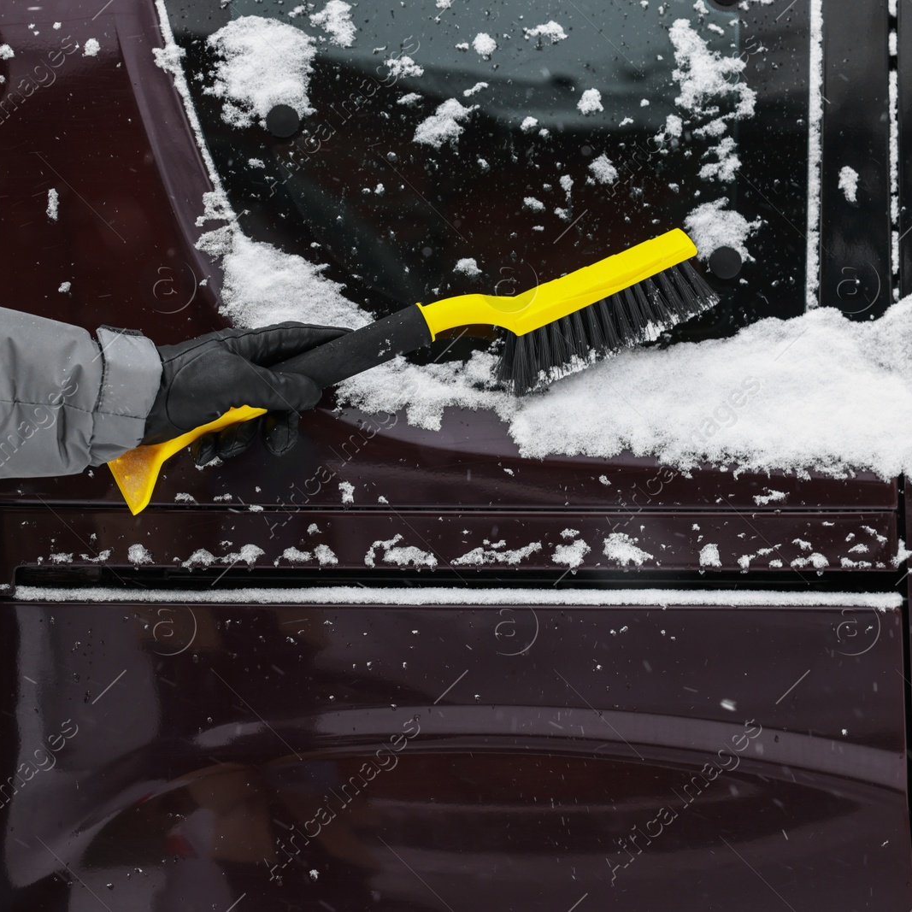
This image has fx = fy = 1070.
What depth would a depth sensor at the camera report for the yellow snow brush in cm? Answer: From where the picture was taken, the yellow snow brush is about 88.8 centimetres away.
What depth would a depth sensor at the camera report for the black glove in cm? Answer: From where the picture was taken, the black glove is about 82.1 centimetres away.
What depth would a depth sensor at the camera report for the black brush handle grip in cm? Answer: From where the picture was taken, the black brush handle grip is about 85.0 centimetres away.
